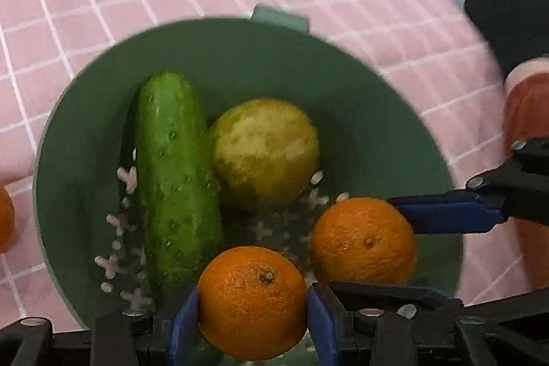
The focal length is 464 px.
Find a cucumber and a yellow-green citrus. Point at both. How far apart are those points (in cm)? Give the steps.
Cucumber: at (175, 191), depth ≈ 20.3 cm
Yellow-green citrus: at (265, 154), depth ≈ 22.7 cm
Offset in the image plane ≈ 4.4 cm
Depth offset = 22.7 - 20.3 = 2.4 cm
Distance = sqrt(offset in the image plane^2 + depth offset^2) = sqrt(4.4^2 + 2.4^2) = 5.0 cm
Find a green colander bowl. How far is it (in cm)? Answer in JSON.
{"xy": [69, 167], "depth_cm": 19.8}
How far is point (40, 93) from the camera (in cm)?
27.8
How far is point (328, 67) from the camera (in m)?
0.253
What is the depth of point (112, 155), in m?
0.240
